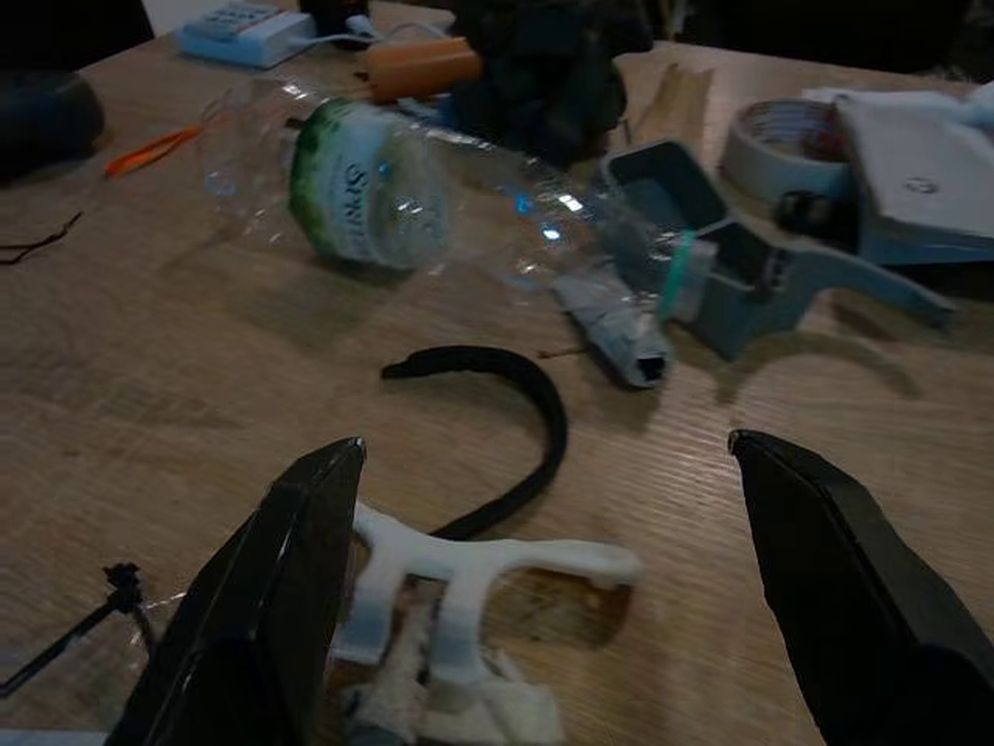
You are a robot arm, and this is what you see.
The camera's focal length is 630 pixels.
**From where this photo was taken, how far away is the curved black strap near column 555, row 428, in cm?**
24.1 cm.

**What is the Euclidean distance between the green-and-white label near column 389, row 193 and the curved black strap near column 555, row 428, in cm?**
12.8 cm.

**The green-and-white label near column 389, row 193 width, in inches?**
2.8 in.

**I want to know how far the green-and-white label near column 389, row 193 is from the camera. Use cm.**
27.9 cm.

